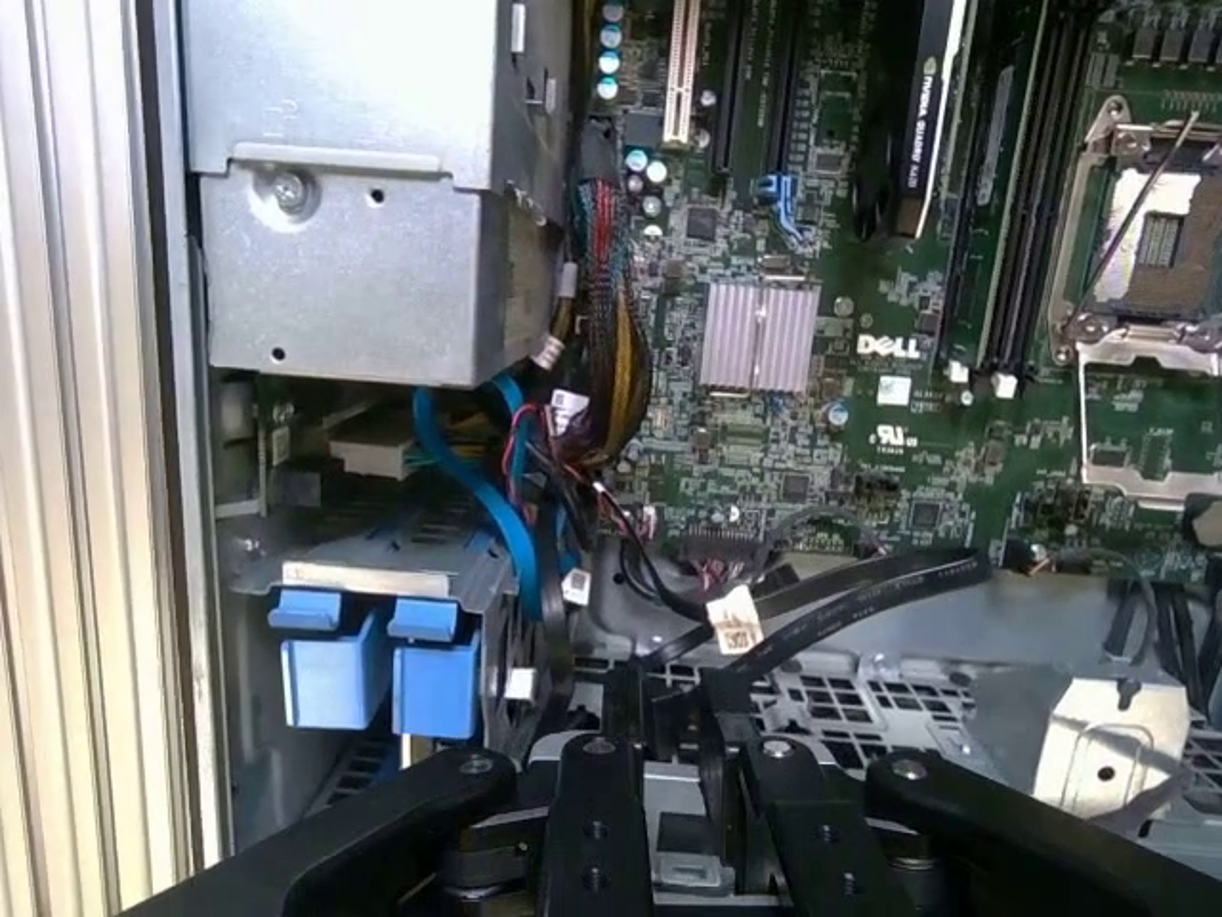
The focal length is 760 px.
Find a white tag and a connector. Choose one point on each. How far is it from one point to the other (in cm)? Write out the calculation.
White tag: at (732, 616), depth ~ 21.2 cm
Connector: at (684, 27), depth ~ 27.4 cm
Offset in the image plane ~ 20.3 cm
Depth offset = 27.4 - 21.2 = 6.2 cm
Straight-line distance = sqrt(offset in the image plane**2 + depth offset**2) = sqrt(20.3**2 + 6.2**2) = 21.2 cm
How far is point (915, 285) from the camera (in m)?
0.30
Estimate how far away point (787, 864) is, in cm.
8.6
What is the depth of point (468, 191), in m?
0.16
